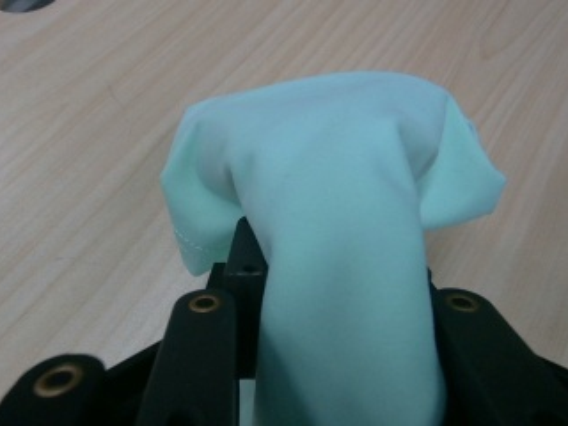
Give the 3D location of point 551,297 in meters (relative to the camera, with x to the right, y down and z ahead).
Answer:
(0.126, 0.040, 0.181)

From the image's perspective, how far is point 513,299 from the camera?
0.590 feet

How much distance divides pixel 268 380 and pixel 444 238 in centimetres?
14.3

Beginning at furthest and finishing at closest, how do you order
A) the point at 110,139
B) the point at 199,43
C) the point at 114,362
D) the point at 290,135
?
the point at 199,43 > the point at 110,139 > the point at 114,362 > the point at 290,135

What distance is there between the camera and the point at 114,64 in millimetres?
216

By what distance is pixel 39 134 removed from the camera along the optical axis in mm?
195

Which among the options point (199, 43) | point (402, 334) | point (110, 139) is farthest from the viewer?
point (199, 43)

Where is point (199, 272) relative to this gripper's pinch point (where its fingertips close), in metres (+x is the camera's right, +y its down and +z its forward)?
(-0.046, 0.019, 0.053)

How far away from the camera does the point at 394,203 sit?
0.075m

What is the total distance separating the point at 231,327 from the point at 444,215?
0.236 ft

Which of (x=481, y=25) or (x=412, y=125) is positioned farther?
(x=481, y=25)

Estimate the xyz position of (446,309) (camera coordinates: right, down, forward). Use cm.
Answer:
(3.0, 1.8, 7.2)

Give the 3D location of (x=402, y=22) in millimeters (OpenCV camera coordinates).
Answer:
(76, -122, 246)

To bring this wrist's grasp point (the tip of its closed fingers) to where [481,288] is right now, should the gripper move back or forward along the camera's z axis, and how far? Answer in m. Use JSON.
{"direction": "forward", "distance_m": 0.068}

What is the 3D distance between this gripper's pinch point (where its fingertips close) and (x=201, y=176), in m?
0.039

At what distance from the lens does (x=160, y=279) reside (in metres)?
0.171

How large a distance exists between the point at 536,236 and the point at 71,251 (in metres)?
0.225

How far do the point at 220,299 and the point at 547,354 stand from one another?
16.8 centimetres

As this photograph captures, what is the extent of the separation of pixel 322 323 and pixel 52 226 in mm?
158

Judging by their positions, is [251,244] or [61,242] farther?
[61,242]

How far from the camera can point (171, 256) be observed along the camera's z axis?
0.575 feet

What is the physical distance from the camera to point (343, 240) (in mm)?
73

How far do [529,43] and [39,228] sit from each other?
0.303 meters

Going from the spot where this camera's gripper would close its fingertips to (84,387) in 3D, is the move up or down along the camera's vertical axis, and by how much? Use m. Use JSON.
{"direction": "down", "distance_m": 0.020}

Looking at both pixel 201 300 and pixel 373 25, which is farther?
pixel 373 25

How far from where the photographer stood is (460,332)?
0.216 ft

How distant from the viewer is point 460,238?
0.190 m
